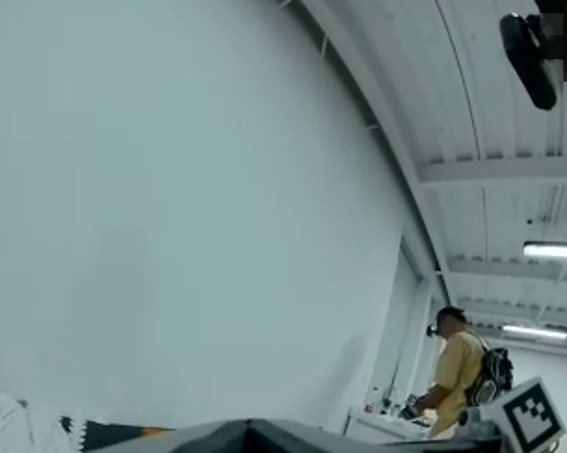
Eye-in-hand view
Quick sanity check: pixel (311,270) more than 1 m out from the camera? yes
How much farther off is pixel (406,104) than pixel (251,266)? 0.88 m
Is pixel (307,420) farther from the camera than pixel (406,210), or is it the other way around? pixel (406,210)
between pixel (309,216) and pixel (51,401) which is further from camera pixel (309,216)
